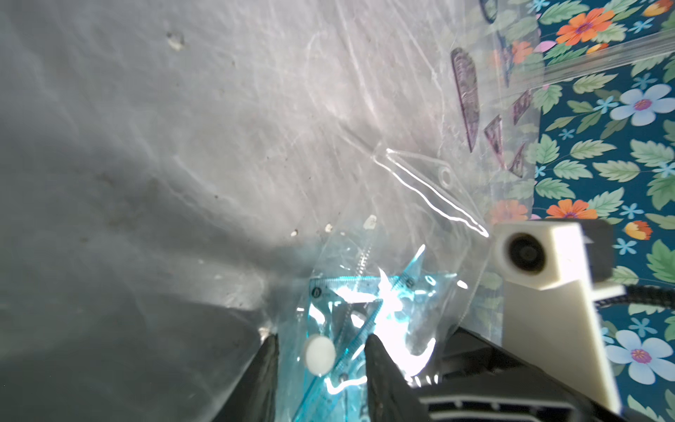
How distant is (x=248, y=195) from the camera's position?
93mm

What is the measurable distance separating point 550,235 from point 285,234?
13.2 cm

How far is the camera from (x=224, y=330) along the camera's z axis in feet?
0.291

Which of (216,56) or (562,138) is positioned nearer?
(216,56)

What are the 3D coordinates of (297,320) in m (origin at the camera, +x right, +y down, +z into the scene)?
(-0.013, 0.048, 0.111)

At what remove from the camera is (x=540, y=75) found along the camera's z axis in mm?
586

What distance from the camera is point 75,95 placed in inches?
2.41

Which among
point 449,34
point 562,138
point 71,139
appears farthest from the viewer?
point 562,138

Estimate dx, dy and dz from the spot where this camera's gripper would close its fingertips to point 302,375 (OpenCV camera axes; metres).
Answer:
(-0.012, 0.022, 0.017)

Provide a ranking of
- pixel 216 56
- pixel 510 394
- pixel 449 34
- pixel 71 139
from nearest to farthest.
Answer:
1. pixel 71 139
2. pixel 216 56
3. pixel 510 394
4. pixel 449 34

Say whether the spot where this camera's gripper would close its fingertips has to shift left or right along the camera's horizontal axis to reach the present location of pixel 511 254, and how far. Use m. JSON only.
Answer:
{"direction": "right", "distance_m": 0.108}

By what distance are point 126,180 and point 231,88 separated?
4.6 cm

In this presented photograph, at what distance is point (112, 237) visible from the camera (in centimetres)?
6.7

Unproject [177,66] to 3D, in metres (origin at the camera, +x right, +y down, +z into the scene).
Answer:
(-0.048, -0.044, 0.076)

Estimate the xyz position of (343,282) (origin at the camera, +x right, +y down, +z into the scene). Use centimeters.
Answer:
(0.9, 3.7, 13.0)

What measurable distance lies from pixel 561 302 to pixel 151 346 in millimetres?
184

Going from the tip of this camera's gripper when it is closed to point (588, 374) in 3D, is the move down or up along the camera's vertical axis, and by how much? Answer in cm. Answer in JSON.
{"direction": "down", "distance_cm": 2.1}

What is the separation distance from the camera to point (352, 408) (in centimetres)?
13.6

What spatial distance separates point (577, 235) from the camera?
0.116m

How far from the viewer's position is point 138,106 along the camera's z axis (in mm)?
70

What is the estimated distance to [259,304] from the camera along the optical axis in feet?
0.321

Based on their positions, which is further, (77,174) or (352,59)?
(352,59)

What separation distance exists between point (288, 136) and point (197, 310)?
7.3 centimetres

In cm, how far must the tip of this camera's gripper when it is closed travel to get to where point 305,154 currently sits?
7.8

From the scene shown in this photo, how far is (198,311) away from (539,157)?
86.0 centimetres

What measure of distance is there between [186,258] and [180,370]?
0.116ft

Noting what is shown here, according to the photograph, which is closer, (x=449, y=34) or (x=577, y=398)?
(x=577, y=398)
